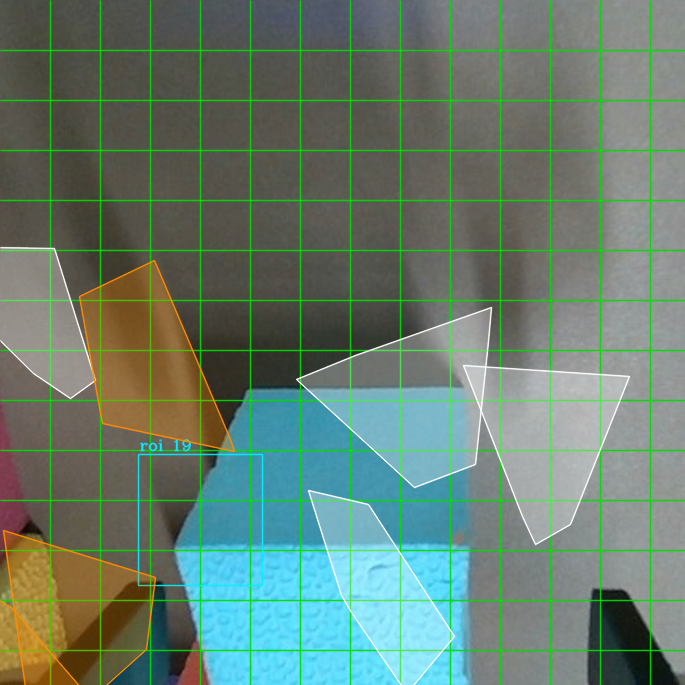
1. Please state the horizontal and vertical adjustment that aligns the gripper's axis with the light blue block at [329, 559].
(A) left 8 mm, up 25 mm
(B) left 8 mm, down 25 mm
A
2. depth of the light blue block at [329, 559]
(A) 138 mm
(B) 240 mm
A
